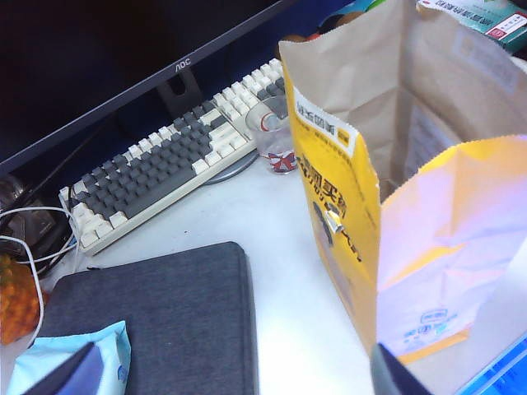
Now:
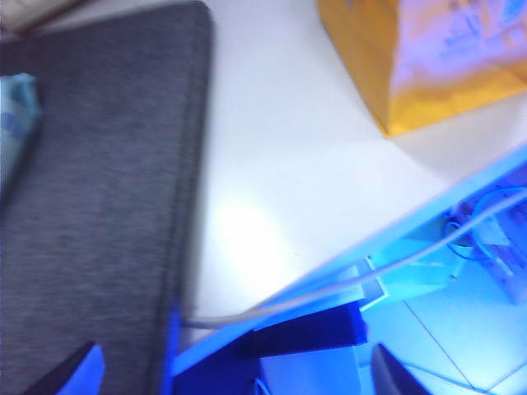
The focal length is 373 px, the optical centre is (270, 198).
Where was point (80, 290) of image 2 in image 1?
out of view
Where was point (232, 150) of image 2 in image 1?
[276, 378]
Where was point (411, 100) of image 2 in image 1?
hidden
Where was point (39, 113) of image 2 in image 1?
[133, 350]
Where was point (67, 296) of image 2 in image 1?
out of view
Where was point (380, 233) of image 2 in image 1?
out of view
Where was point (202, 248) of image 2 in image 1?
out of view
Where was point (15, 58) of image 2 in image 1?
[102, 292]
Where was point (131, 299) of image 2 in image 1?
out of view
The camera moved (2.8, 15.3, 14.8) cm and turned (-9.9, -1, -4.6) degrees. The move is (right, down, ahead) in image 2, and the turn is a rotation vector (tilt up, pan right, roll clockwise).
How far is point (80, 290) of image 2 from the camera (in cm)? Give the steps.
In image 1: out of view, so can't triangulate
Estimated depth: about 20.5 cm
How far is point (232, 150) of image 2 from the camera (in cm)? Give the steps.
In image 1: (276, 378)
Lens distortion: small
With the camera's turn undone = (276, 378) rotated by (9.9, 1, 4.6) degrees = (271, 304)
Shift in y = 304 - 150 = 154 px
Pixels from centre = 304 - 198 = 106 px
Depth = (focal length * move down - pixels from centre * move ahead) / shift = (373 * 15.3 - 106 * 14.8) / 154 = (5706.9 - 1568.8) / 154 = 4138.1 / 154 = 26.9 cm
